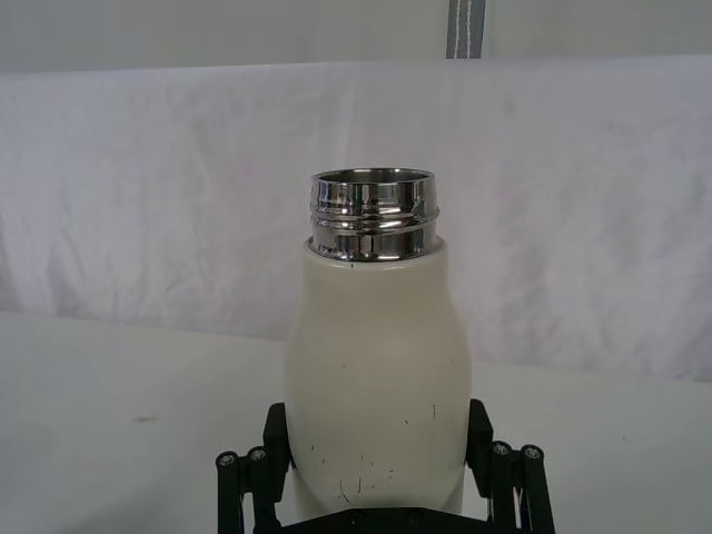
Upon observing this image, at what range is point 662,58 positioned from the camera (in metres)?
0.419

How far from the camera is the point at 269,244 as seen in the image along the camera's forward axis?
546 millimetres

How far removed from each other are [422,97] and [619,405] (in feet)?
1.162

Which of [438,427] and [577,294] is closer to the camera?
[438,427]

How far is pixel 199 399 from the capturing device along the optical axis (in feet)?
1.326

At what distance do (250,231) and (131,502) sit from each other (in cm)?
32.8

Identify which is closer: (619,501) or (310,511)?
(310,511)

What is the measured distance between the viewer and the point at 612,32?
1.962 ft

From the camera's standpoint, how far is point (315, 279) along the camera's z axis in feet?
0.449

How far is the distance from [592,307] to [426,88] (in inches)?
11.93

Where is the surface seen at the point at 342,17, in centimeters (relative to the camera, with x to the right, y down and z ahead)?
(-2.9, -40.3, 68.3)

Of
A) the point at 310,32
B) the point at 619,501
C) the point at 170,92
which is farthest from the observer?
the point at 310,32

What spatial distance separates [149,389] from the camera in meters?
0.420

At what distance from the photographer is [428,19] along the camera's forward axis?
2.120ft

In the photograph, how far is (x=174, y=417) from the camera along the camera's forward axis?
379 mm

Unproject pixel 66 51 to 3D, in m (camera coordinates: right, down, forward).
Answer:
(-0.540, -0.409, 0.797)

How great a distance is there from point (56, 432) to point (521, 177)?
49.5 centimetres

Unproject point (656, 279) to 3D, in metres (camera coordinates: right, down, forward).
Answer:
(0.318, 0.006, 0.466)

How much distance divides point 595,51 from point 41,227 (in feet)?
2.689

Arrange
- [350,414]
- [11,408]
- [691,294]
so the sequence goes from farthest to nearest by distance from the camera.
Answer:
1. [691,294]
2. [11,408]
3. [350,414]

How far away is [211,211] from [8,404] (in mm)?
285

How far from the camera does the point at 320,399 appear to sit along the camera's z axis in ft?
0.460

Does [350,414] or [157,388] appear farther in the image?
[157,388]
